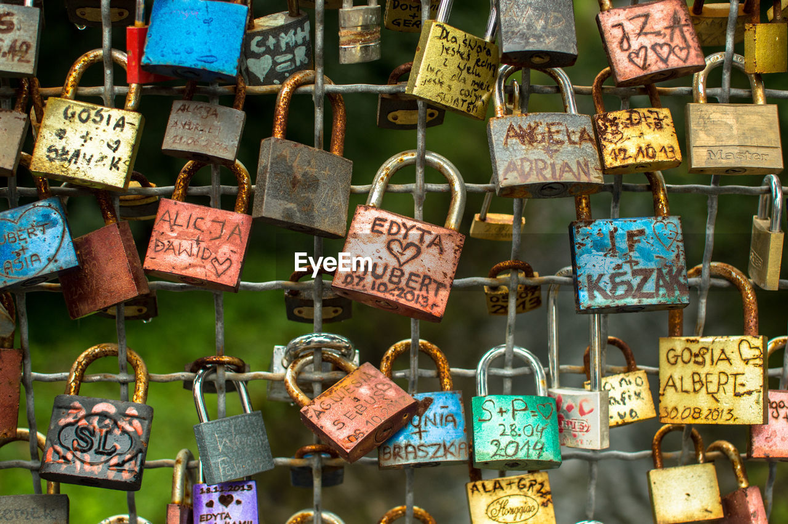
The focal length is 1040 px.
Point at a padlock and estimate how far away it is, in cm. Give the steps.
Pixel: (404, 249)
Edges: (388, 310), (428, 151)
Apparent span = √((428 - 388)² + (310 - 151)²) = 164 px
Real span ≈ 7.5 cm
Distance from the camera = focal length × real span / apparent span = 1040 × 7.5 / 164 = 47.6 cm
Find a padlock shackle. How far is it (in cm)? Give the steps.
Pixel: (432, 163)
Edges: (377, 169), (465, 194)
Apparent span = √((465 - 377)² + (194 - 169)²) = 91 px
Real span ≈ 4.3 cm
Distance from the camera = focal length × real span / apparent span = 1040 × 4.3 / 91 = 49.1 cm
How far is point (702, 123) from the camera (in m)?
0.507
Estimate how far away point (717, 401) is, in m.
0.513
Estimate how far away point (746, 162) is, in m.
0.504
